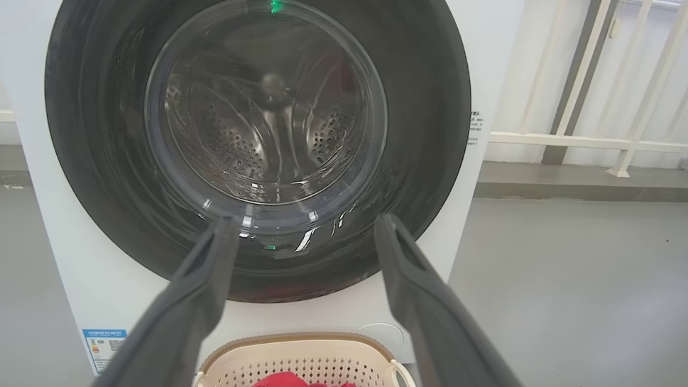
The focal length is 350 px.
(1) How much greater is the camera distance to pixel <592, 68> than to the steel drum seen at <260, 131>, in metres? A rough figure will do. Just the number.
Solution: 0.87
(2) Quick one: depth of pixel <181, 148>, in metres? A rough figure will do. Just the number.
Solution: 0.45
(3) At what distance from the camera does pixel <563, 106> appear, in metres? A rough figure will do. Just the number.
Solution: 1.41
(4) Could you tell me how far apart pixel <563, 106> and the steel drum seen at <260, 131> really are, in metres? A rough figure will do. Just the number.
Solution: 1.38
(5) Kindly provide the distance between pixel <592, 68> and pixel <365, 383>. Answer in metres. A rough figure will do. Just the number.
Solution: 1.44
